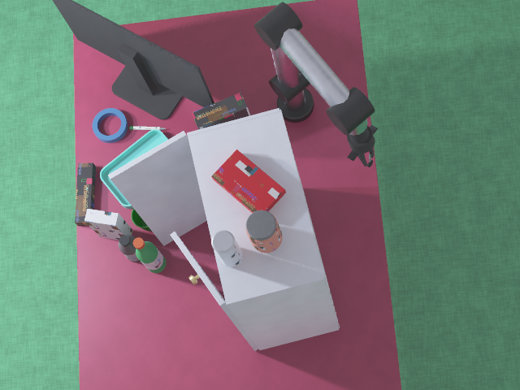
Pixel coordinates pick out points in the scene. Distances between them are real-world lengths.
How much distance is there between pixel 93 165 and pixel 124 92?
263mm

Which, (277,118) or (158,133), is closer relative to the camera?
(277,118)

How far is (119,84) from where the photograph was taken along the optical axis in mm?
3353

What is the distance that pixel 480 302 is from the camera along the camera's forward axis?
3.87 m

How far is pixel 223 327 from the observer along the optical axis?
3078mm

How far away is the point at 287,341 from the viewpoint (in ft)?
9.90

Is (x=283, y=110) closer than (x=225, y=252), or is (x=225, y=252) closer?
(x=225, y=252)

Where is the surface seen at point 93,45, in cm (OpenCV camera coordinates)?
(-51.8, -46.5, 329.8)

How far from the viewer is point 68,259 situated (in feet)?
13.53

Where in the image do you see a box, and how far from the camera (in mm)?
(107,224), 3039 mm

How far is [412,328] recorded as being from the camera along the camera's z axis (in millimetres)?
3874

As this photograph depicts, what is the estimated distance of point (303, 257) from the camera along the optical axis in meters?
2.47

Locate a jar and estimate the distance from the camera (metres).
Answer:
[263, 231], 2.380 metres

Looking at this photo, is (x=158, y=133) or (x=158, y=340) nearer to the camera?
(x=158, y=340)

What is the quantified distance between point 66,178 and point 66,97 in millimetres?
349

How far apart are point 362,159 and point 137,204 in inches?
24.67

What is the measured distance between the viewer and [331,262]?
10.165 ft

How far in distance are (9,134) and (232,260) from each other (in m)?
2.16

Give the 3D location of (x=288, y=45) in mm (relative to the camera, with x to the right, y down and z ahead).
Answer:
(74, -380, 2712)
